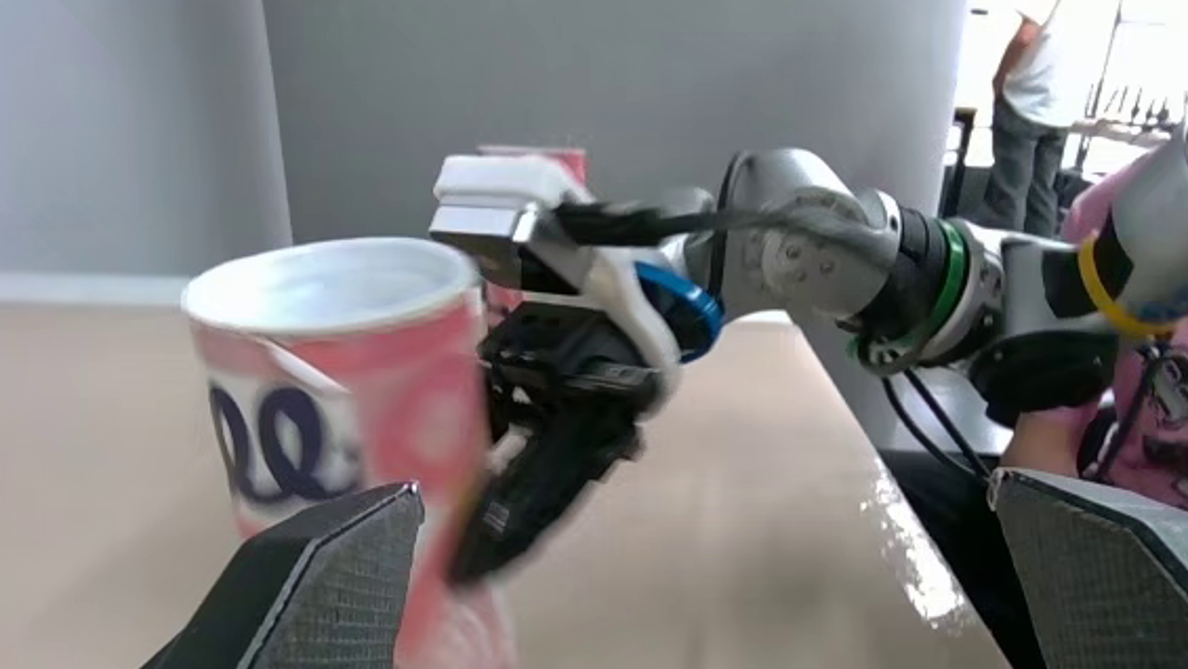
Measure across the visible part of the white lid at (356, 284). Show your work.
Actual span ~ 6.8 cm
Endpoints: (183, 307), (473, 269)
Apparent span = sqrt((473 - 183)**2 + (307 - 269)**2) = 292 px
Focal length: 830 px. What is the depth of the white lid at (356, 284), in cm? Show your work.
Depth = focal length * actual span / apparent span = 830 * 6.8 / 292 = 19.3 cm
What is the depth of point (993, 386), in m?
0.40
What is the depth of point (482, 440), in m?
0.24
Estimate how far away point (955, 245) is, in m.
0.37
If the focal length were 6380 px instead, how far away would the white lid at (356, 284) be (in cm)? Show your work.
Depth = focal length * actual span / apparent span = 6380 * 6.8 / 292 = 148.6 cm
